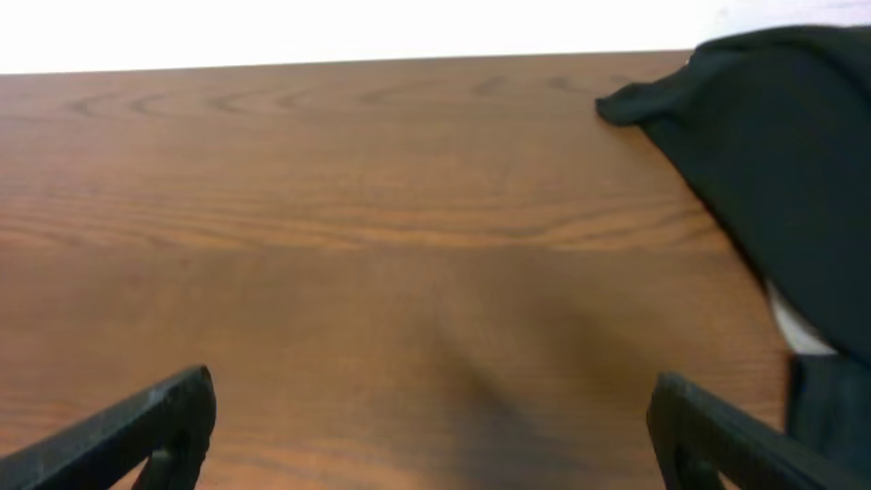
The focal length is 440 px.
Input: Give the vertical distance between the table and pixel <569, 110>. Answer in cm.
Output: It's 0.0cm up.
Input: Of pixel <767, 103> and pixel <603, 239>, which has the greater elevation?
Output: Pixel <767, 103> is higher.
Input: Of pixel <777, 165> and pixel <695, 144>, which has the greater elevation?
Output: It's pixel <777, 165>.
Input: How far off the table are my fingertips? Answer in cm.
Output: I'd estimate 17.3cm.
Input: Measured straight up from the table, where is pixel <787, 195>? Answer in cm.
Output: It's 3.7cm up.
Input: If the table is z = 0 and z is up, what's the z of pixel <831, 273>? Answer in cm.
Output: It's 3.2cm up.
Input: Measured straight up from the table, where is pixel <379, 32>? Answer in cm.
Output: It's 3.2cm up.
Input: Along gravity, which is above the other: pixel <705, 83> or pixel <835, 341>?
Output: Pixel <705, 83> is higher.
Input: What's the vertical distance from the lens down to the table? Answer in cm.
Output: The camera is at 26.6cm.
